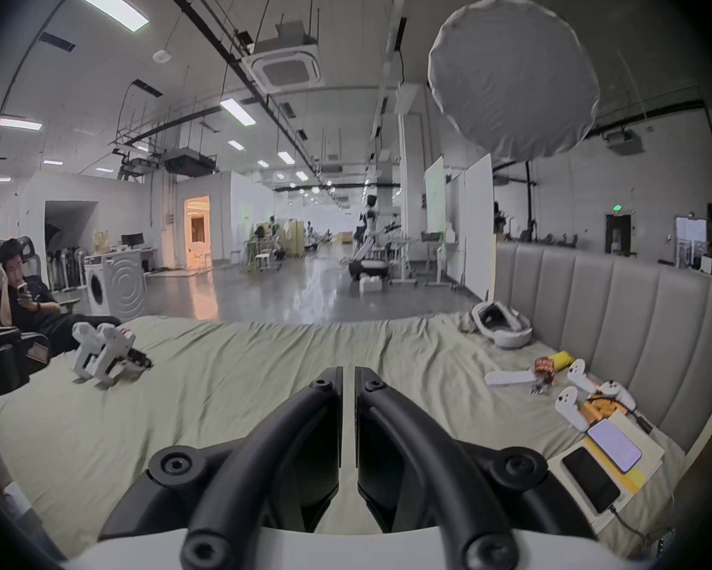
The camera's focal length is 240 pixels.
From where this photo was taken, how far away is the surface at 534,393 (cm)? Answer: About 46.9 centimeters.
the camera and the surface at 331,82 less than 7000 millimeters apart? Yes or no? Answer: Yes.
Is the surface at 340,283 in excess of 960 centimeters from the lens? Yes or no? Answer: No.
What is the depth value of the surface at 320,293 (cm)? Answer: About 370.2 centimeters.
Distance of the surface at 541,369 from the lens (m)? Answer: About 0.538 meters.
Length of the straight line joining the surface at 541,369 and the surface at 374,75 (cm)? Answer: About 605.5 centimeters.
